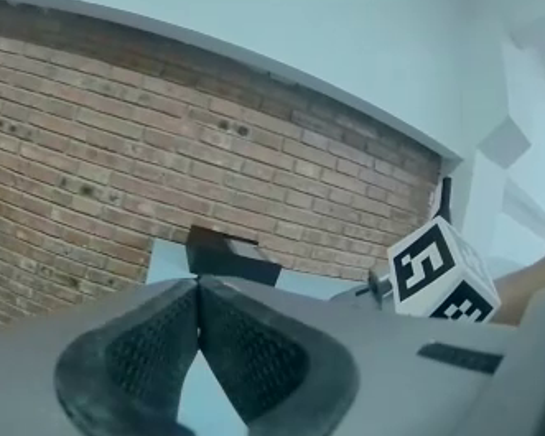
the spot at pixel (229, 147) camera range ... 0.822 meters
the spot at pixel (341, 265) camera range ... 1.121 meters
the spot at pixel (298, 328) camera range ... 0.079 meters
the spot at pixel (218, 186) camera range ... 0.837 meters
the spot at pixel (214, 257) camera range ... 0.664 meters
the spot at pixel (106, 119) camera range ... 0.632 meters
